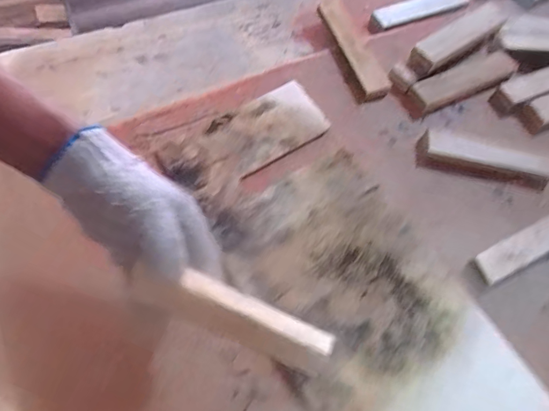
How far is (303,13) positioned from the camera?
61.6cm

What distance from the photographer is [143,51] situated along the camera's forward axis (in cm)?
56.4

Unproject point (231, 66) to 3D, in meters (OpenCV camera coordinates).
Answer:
(-0.056, -0.184, 0.567)

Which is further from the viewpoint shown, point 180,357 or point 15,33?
point 15,33

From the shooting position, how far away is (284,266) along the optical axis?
44.0 centimetres

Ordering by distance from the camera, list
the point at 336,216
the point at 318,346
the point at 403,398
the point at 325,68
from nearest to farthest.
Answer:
the point at 318,346, the point at 403,398, the point at 336,216, the point at 325,68

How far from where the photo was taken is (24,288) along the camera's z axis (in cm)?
43.0

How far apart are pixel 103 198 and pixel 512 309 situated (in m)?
0.415

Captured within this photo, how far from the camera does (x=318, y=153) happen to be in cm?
50.1

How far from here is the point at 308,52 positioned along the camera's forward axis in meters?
0.580

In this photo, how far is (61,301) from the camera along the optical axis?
427 millimetres

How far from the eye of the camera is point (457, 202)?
0.494 meters

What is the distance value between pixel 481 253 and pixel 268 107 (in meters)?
0.291

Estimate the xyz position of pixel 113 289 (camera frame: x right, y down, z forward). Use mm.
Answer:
(-162, 85, 432)

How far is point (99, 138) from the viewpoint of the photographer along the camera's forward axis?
332 millimetres

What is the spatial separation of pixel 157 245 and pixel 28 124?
14.0 centimetres

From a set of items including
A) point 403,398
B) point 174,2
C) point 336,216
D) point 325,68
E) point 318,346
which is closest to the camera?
point 318,346

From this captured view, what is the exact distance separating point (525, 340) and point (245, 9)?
1.772 feet

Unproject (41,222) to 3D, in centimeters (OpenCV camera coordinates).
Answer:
(-24.7, 1.8, 45.4)

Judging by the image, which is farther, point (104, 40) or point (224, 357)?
point (104, 40)

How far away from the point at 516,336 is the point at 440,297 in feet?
0.285

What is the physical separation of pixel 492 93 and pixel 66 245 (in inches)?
21.52

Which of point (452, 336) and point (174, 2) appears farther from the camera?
point (174, 2)
